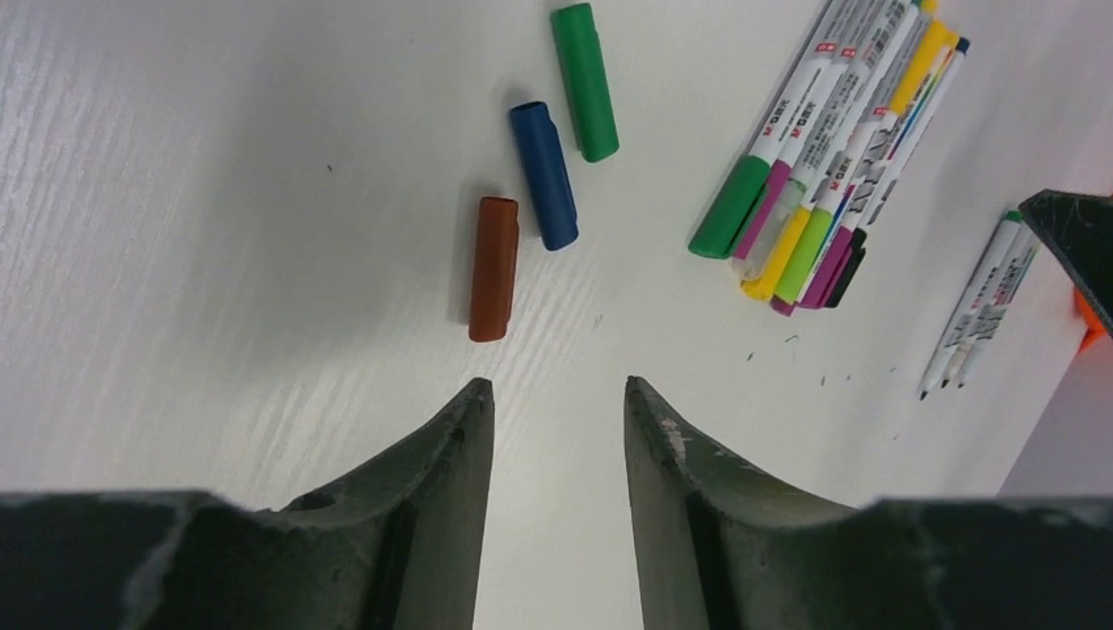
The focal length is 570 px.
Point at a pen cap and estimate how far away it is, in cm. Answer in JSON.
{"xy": [534, 130], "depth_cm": 15.7}
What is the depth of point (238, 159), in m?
0.13
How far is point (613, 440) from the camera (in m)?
0.23
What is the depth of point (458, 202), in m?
0.16
